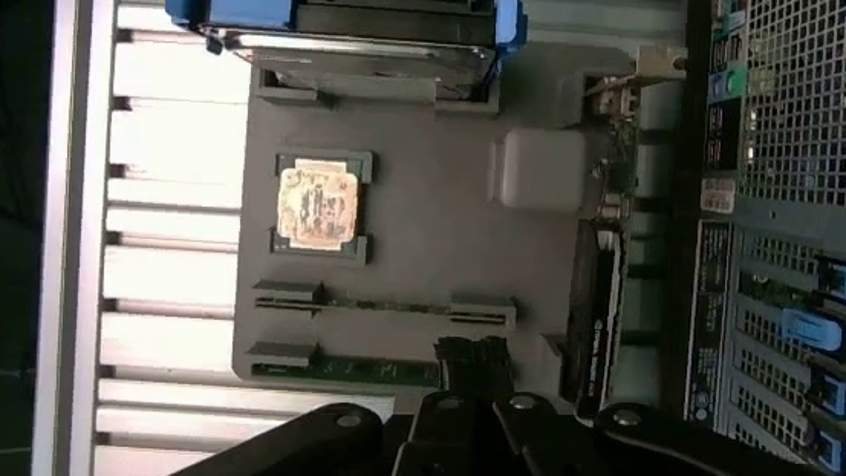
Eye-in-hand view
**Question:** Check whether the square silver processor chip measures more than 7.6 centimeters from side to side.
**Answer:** no

